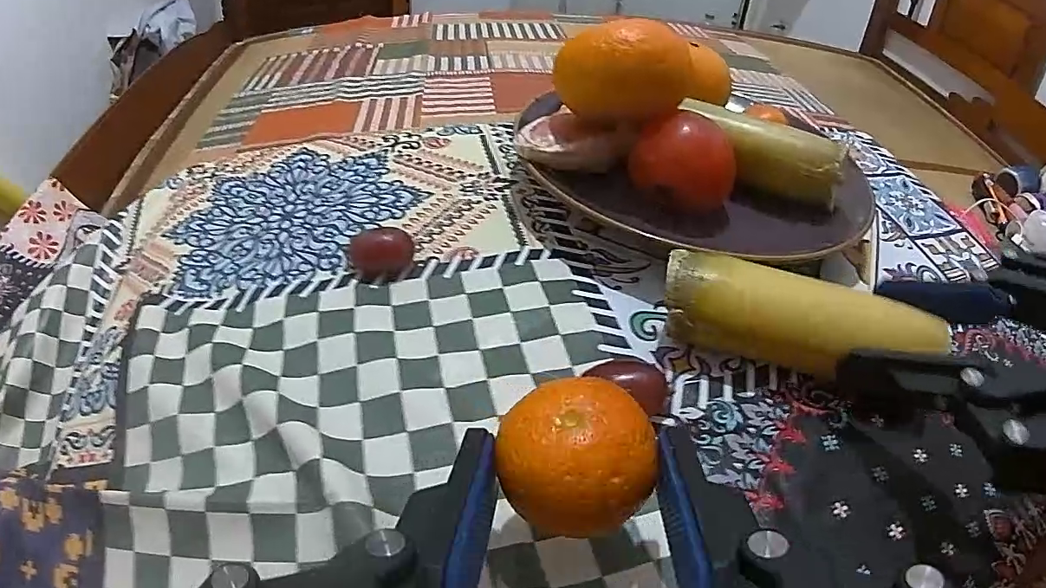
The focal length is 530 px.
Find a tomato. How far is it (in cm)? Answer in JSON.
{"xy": [682, 162], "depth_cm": 21.5}
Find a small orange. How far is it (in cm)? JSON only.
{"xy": [576, 447], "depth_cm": 10.4}
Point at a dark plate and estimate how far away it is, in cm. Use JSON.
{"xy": [763, 228], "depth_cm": 24.3}
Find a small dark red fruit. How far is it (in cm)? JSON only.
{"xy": [379, 252], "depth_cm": 20.3}
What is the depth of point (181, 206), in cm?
23.0
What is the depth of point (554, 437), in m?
0.106
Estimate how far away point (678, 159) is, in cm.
21.5
